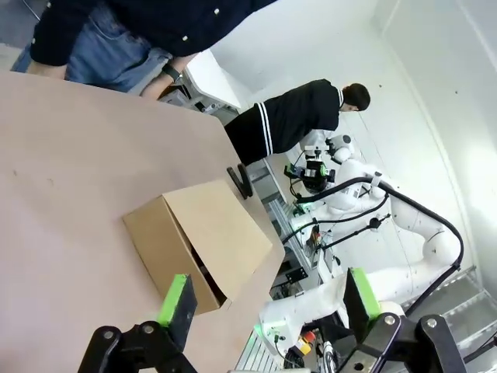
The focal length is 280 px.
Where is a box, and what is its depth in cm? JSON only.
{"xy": [196, 231], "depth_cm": 40.9}
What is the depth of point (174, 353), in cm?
8.3
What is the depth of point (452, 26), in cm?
155.7
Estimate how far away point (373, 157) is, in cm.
314.9
